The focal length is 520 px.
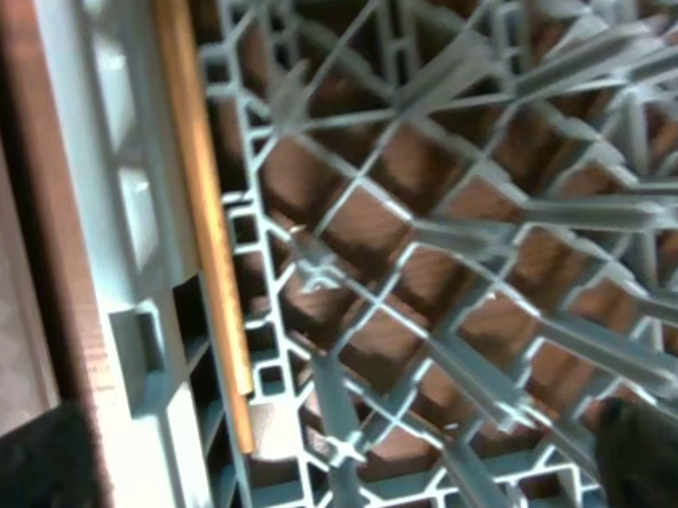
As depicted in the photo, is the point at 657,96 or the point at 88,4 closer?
the point at 88,4

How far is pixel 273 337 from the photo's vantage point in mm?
236

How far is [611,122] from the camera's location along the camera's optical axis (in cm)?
22.6

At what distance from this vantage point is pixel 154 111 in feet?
0.605

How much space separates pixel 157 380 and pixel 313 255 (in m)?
0.060

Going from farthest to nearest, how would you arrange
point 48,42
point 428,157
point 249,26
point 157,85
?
1. point 428,157
2. point 249,26
3. point 157,85
4. point 48,42

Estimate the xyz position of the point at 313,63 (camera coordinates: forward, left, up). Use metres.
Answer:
(0.223, 0.011, 0.082)

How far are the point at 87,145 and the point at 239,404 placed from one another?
127 millimetres

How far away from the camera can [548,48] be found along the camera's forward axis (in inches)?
9.05

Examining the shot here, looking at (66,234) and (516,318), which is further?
(516,318)

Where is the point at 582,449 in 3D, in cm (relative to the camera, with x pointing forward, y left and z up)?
(22.2, -10.4, -8.4)

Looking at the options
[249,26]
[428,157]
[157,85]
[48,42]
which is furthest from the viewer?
[428,157]

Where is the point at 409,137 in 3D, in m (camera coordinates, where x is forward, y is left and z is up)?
(0.237, -0.032, 0.053)

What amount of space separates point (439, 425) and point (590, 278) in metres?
0.099

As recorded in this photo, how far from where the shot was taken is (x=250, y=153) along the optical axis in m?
0.217

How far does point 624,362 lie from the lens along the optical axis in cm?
17.9

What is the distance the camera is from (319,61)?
0.222 metres

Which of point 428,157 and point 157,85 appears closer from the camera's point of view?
point 157,85

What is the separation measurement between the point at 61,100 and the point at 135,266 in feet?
0.152

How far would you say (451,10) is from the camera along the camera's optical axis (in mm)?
227

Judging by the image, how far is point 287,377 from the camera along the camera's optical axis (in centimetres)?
22.7

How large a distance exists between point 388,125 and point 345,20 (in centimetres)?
4.9
